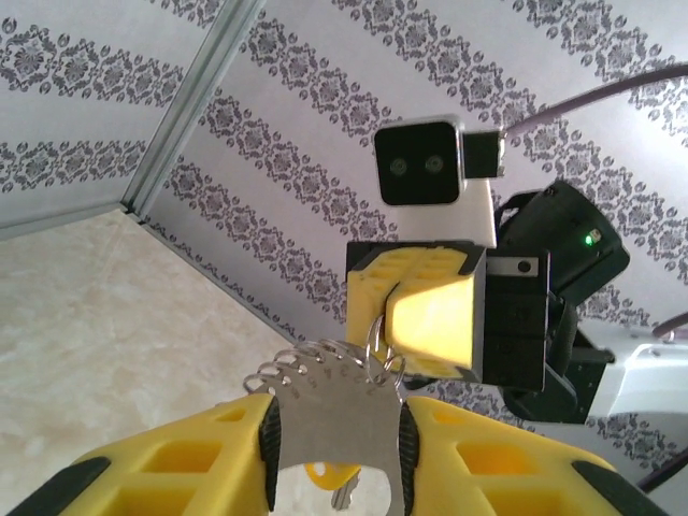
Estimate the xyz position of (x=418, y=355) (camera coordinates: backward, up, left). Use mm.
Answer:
(-145, -32, -28)

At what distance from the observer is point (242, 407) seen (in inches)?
3.28

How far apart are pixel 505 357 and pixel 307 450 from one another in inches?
4.30

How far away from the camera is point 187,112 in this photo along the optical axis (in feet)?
2.232

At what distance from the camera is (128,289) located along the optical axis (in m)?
0.548

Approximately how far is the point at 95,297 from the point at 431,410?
522 mm

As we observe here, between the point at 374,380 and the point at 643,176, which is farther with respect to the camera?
the point at 643,176

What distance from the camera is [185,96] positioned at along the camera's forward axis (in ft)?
2.194

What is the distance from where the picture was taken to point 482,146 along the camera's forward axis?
0.203m

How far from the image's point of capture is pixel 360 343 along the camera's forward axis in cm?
15.4

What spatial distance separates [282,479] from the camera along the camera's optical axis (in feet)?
1.525

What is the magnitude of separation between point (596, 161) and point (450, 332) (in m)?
0.588

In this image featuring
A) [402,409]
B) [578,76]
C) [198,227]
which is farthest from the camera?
[198,227]

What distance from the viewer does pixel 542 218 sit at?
0.261 meters

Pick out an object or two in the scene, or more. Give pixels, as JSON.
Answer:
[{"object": "keyring", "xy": [334, 413]}, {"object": "key", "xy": [325, 473]}]

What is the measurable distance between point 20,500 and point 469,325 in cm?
35.8

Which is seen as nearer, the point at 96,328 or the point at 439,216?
the point at 439,216

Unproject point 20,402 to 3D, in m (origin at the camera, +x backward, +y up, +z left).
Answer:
(-0.362, -0.122, 0.273)
